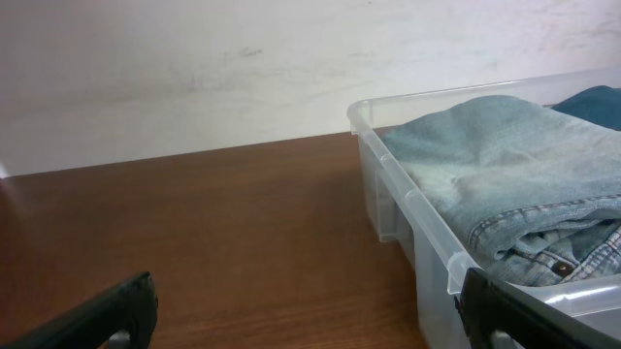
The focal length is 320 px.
**between pixel x=465, y=75 and pixel x=65, y=325 which is further from camera
Return JSON.**
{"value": "pixel x=465, y=75"}

**Is pixel x=35, y=165 in front of pixel x=77, y=333, as seen from the camera? Return JSON.**
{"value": false}

**From where this photo was taken, how far away is pixel x=42, y=240, in centimeters? Return JSON.**
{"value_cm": 42.0}

**Checking: how far is pixel x=510, y=64 from my camera right now, in centimeters? Return JSON.**
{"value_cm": 60.6}

**What's the range from the camera to pixel x=182, y=60, in centimeters? Return JSON.**
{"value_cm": 54.7}

**Find the distance between pixel x=182, y=60 and pixel x=510, y=64. Answer in centimeters. Return JSON.**
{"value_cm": 61.4}

